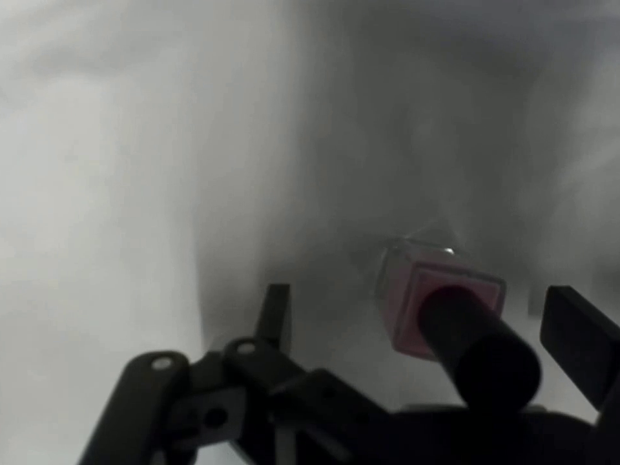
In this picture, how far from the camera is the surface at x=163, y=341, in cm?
17.7 centimeters

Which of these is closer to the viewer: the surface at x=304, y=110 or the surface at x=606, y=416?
the surface at x=606, y=416

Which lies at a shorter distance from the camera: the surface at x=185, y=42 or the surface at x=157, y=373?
the surface at x=157, y=373

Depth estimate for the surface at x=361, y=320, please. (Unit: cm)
17.3 centimeters

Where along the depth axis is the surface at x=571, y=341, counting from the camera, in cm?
13.9 centimeters

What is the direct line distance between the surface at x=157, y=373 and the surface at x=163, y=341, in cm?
7.7 centimeters

